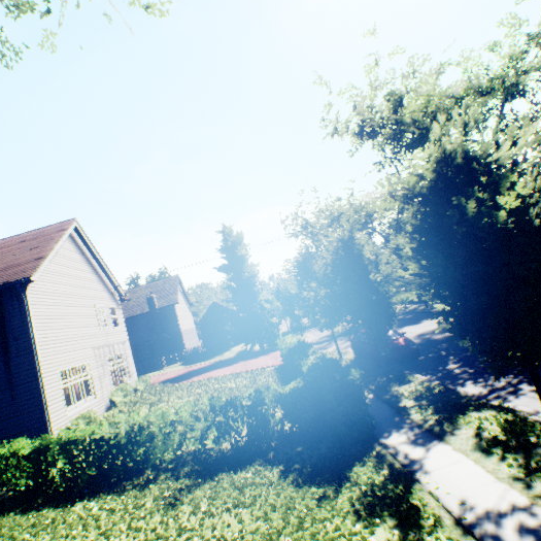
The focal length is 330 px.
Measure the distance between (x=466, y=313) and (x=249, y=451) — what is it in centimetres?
705

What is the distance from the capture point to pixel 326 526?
5.99 m

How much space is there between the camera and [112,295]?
2289 cm

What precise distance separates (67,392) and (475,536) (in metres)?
16.0

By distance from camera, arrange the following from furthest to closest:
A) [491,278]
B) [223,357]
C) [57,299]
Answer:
[223,357] → [57,299] → [491,278]

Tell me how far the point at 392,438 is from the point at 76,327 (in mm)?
15752

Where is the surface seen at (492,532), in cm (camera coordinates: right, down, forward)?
(320, 380, 516)

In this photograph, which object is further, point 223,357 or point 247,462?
point 223,357

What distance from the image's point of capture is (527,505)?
5.48 metres

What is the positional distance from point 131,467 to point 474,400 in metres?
9.77

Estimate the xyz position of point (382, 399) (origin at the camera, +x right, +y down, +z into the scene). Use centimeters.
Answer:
(378, 437, 1167)

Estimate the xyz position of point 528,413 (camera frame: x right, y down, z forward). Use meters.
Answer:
(5.89, 3.28, 8.11)

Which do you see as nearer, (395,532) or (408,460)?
(395,532)

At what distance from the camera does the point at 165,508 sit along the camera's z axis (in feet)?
23.7

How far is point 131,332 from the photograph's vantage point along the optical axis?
4071 cm

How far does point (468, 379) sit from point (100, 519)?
445 inches

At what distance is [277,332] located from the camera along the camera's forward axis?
39.8m

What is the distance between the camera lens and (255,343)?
36.9 metres

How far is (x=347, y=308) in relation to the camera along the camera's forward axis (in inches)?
533

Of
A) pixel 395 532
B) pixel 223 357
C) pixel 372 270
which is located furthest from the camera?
pixel 223 357

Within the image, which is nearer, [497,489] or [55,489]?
[497,489]

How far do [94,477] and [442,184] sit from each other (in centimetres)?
1188

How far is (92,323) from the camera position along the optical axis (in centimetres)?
1879
